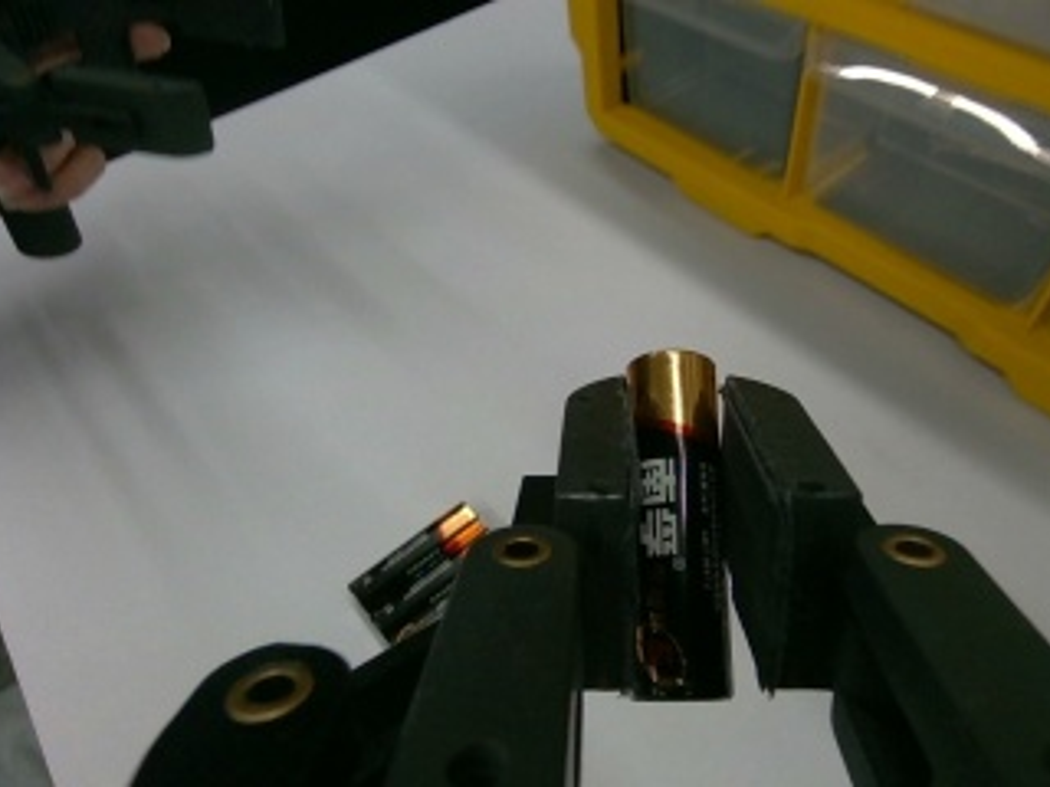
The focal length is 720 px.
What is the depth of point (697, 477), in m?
0.098
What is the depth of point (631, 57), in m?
0.371
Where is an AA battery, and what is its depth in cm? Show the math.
Pixel: (671, 388)
Edges: (677, 352), (681, 696)
Span in the image = √((681 − 677)² + (696 − 352)²) = 344 px
Real span ≈ 5.0 cm
Depth = focal length × real span / span in the image = 720 × 5.0 / 344 = 10.5 cm
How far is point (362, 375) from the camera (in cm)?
31.6
